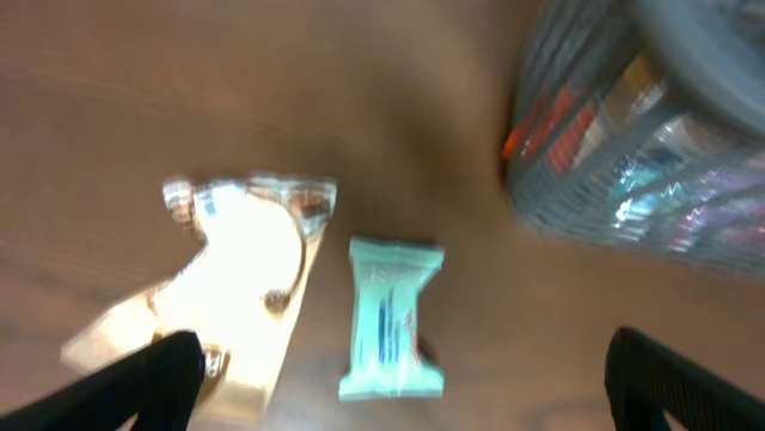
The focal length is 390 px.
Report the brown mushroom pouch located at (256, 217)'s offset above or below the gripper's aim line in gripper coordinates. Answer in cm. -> 9.0 cm down
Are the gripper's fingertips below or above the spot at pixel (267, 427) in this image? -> Above
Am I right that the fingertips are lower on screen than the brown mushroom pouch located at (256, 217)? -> Yes
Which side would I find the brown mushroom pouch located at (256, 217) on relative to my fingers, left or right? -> Left
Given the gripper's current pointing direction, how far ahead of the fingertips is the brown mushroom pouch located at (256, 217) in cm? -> 25.7 cm
